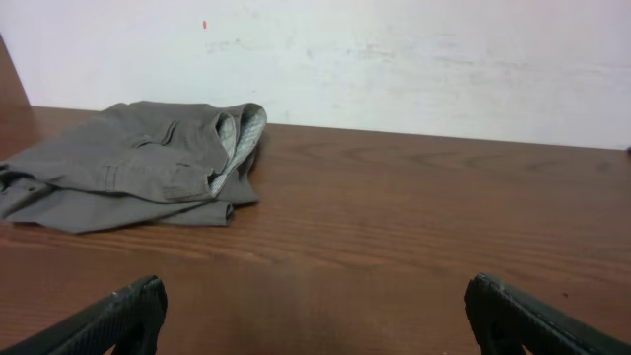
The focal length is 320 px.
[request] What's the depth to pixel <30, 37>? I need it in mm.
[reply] 541
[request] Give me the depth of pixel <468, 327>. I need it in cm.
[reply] 27.0
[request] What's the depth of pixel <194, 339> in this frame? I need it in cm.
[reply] 24.5
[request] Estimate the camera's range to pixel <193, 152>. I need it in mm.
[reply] 426
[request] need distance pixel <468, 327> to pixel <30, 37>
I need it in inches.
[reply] 30.2
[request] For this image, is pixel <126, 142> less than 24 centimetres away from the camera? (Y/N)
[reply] N.
